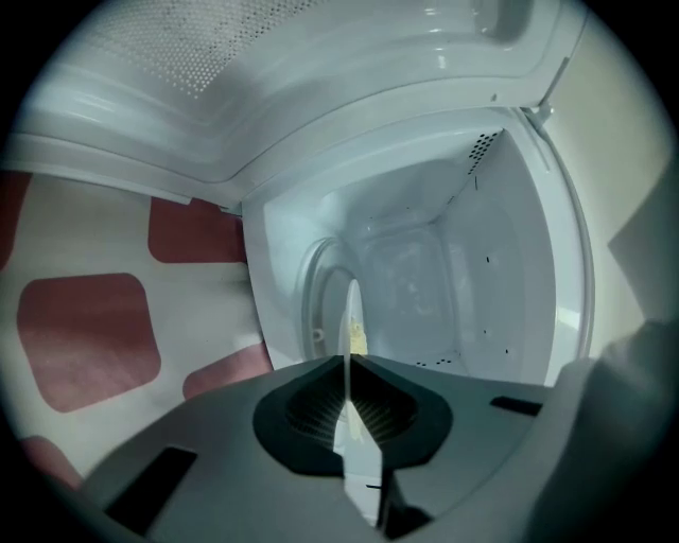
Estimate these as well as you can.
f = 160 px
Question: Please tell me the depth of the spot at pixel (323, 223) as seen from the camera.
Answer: 192 millimetres

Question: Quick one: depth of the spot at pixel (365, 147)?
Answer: 78 millimetres

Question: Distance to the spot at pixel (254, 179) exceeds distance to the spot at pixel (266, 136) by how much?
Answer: 28 millimetres

